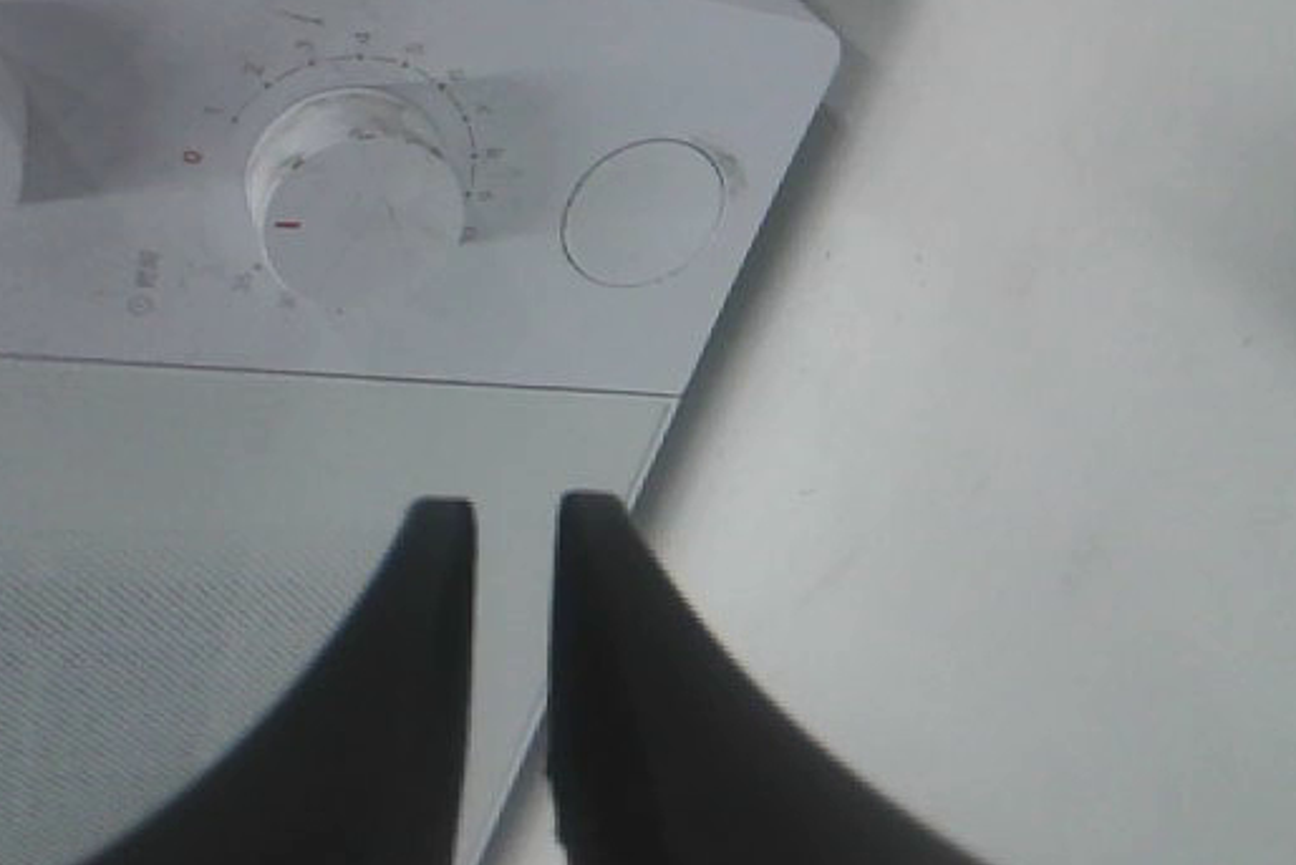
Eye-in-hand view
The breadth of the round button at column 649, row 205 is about 3.5 cm.
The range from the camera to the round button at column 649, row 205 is 25.6 cm.
